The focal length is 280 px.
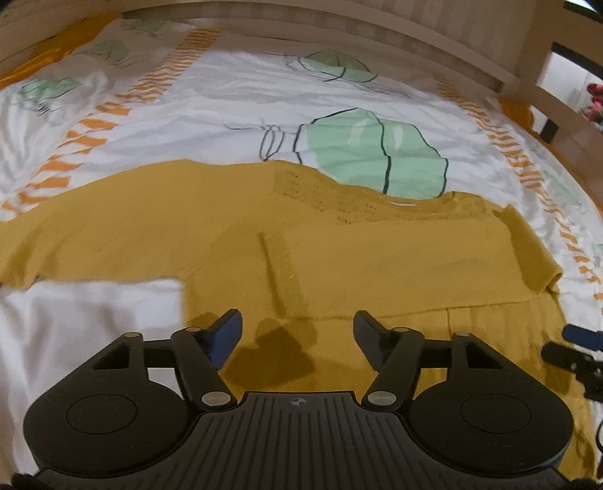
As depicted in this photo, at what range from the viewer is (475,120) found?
0.582 m

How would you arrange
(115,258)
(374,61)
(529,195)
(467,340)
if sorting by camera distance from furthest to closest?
1. (374,61)
2. (529,195)
3. (115,258)
4. (467,340)

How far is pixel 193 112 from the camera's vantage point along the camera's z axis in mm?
339

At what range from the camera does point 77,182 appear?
22.1 cm

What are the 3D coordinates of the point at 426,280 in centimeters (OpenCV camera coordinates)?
(10.4, 2.3, 20.8)

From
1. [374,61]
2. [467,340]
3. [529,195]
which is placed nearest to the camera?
[467,340]

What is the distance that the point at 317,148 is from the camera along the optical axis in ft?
1.078

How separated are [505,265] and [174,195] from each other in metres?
0.328

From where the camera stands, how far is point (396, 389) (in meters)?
0.064

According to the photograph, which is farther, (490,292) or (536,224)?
(536,224)

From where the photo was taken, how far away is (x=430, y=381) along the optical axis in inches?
5.91

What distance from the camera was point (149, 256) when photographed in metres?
0.181

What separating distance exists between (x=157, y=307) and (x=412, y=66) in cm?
104.8

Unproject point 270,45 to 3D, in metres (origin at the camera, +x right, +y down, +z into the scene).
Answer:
(-0.079, -0.603, 0.657)

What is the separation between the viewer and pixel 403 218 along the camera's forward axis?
26.3 centimetres

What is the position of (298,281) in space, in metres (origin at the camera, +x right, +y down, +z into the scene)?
(0.001, 0.020, 0.190)

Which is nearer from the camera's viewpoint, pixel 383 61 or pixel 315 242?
pixel 315 242

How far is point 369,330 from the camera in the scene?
0.381 ft

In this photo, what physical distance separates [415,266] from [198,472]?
0.701 feet

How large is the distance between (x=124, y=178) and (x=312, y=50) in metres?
0.740

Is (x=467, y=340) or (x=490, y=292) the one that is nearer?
(x=467, y=340)

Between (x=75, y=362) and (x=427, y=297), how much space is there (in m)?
0.250

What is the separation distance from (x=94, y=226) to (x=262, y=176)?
0.162 meters
